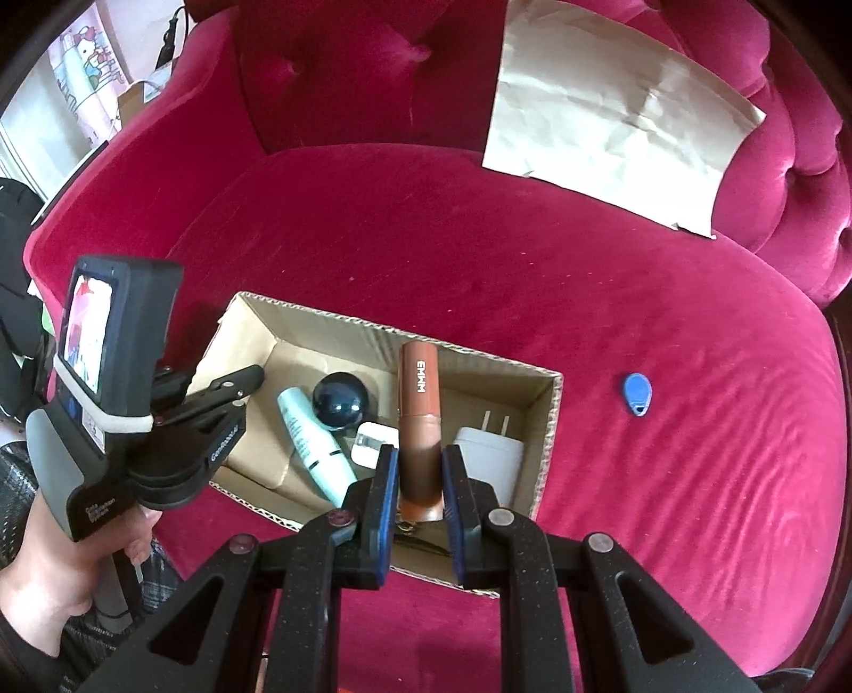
Reading the photo right to left like a line of Arabic text, do you come to the paper located at (572, 121) after or before the photo's centre?
Before.
In photo terms, if a rope tied to the paper located at (572, 121) is pulled leftwards, does the paper located at (572, 121) move toward the centre or away from the centre?
Toward the centre.
